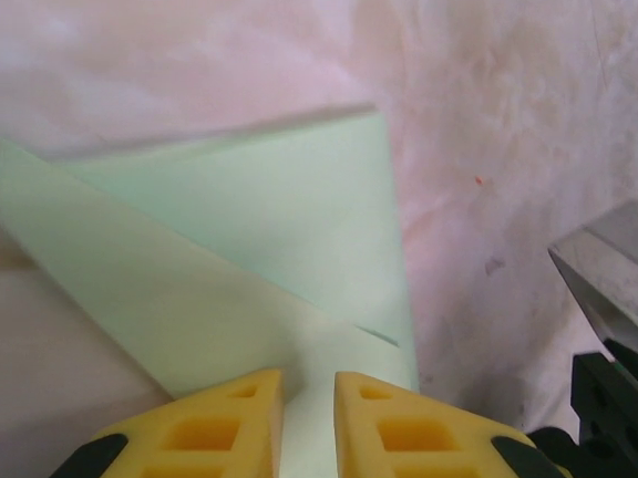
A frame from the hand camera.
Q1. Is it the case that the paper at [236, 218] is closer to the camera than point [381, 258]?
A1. Yes.

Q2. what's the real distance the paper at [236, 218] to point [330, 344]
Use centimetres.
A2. 4.1 centimetres.

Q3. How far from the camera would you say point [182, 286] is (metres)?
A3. 0.080 metres.

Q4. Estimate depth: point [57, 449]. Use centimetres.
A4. 6.9 centimetres.

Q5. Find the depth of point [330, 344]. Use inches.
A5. 4.2 inches.

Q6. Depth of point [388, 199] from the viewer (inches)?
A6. 4.6 inches.

